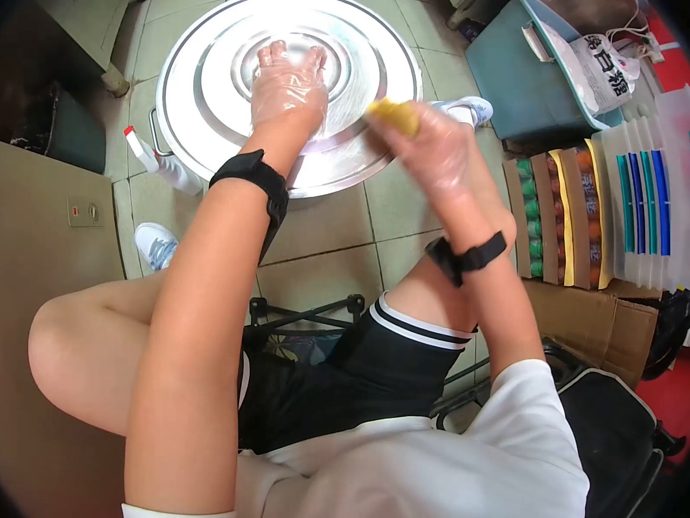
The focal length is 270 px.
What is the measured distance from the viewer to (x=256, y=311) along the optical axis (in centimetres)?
59.8

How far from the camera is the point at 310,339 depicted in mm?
440

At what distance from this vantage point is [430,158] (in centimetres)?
25.9

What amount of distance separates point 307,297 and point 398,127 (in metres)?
0.46

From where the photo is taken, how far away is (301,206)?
60.8 centimetres

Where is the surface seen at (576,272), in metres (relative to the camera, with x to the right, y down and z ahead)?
(0.699, 0.044, 0.568)

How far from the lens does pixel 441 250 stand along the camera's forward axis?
327mm

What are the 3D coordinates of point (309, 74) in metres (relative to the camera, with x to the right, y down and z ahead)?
(-0.036, -0.193, 0.227)

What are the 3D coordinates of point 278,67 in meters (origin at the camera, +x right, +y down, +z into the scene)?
(-0.069, -0.204, 0.222)

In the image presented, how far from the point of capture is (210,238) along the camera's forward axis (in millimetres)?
145

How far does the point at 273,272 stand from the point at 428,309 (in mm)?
381

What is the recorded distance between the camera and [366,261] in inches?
25.93

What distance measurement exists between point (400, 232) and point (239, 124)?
20.00 inches

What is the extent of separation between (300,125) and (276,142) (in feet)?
0.11

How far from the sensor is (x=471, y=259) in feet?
0.92

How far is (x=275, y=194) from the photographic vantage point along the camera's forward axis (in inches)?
7.59
